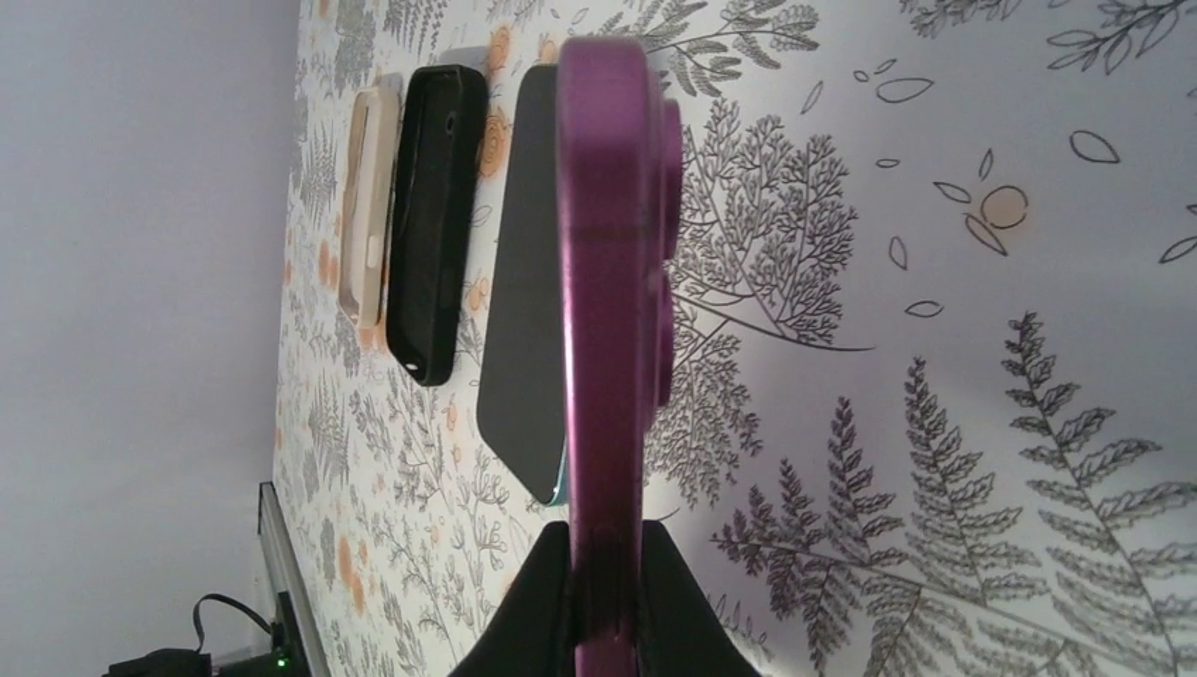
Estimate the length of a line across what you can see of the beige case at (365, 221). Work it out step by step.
Physical size ≈ 15.6 cm
Endpoints: (356, 324), (377, 87)
Apparent size = √((377 - 356)² + (324 - 87)²) = 238 px
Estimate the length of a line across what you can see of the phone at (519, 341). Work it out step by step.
Physical size ≈ 13.4 cm
Endpoints: (514, 122), (523, 483)
Apparent size = √((523 - 514)² + (483 - 122)²) = 361 px
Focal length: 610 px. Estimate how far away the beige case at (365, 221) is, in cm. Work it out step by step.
Distance = focal length × physical size / apparent size = 610 × 15.6 / 238 = 40.0 cm
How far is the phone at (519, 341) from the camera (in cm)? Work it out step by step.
Distance = focal length × physical size / apparent size = 610 × 13.4 / 361 = 22.6 cm
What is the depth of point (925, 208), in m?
0.12
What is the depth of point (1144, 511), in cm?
8.9
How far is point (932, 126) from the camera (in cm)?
11.3
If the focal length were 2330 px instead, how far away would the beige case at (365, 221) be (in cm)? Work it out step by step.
Distance = focal length × physical size / apparent size = 2330 × 15.6 / 238 = 152.7 cm
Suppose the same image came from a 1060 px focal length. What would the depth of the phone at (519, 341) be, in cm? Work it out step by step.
Distance = focal length × physical size / apparent size = 1060 × 13.4 / 361 = 39.3 cm
